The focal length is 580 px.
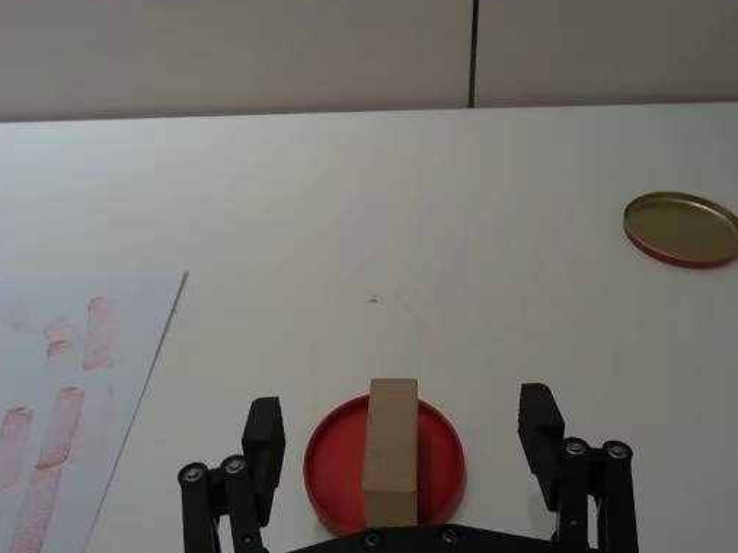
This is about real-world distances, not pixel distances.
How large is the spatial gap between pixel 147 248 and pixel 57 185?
0.362 ft

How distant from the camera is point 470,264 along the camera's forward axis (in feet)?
1.051

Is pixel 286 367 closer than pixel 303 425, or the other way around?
pixel 303 425

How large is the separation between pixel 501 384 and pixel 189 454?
14.1 cm

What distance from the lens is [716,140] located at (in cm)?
38.7

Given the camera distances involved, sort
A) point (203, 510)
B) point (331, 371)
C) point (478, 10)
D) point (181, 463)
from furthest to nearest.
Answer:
1. point (478, 10)
2. point (331, 371)
3. point (181, 463)
4. point (203, 510)

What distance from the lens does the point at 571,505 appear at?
5.56 inches

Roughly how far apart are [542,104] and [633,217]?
0.150 m

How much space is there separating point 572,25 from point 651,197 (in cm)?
14.8

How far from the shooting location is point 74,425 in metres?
0.264

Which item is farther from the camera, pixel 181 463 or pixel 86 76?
pixel 86 76

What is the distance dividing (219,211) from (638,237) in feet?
0.830

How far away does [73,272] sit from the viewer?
338 millimetres

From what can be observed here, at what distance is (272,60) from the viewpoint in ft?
1.419

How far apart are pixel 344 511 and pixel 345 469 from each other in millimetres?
17

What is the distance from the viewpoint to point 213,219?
36.5 centimetres

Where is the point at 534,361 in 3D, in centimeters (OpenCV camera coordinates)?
(7.9, 4.0, 27.0)

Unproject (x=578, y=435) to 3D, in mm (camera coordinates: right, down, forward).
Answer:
(89, 67, 241)

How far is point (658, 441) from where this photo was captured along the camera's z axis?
0.772ft

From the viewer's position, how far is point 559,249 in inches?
12.74

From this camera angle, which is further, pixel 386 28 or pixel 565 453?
pixel 386 28

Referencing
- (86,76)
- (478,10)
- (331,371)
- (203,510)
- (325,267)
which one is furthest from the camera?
(86,76)

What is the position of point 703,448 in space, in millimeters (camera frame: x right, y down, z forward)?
(137, 71, 231)
